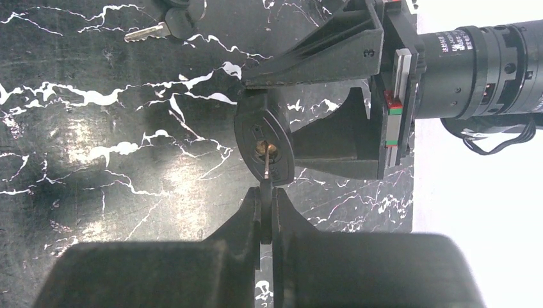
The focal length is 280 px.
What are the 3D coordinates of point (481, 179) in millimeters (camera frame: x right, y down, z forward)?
(422, 45, 555)

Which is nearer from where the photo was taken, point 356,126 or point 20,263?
point 20,263

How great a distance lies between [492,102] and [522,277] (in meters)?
0.563

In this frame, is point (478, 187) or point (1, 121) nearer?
point (1, 121)

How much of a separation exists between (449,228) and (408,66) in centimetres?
59.3

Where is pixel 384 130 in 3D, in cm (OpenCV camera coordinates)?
(6.8, -1.6, 16.8)

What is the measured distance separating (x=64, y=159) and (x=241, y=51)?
160 millimetres

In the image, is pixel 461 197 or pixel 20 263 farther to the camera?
pixel 461 197

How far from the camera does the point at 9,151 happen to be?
0.464ft

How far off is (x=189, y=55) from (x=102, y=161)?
0.324 ft

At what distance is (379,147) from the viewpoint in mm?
178

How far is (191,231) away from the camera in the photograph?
0.222 metres

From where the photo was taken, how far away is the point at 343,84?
382mm

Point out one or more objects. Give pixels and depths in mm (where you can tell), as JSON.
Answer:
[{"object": "brass keyhole", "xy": [263, 149], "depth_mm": 160}, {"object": "ring", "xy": [205, 8]}, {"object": "key", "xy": [266, 172], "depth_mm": 153}]

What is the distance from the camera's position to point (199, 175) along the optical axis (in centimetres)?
22.4

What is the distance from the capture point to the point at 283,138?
156 millimetres

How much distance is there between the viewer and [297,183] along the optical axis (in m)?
0.317

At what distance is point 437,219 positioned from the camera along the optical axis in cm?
61.9
